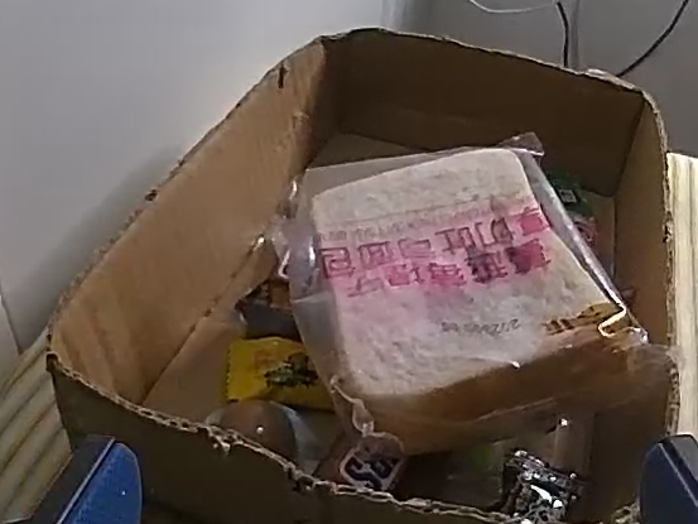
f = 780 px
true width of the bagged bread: 9 cm.
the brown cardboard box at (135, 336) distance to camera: 25 cm.
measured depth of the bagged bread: 22 cm.
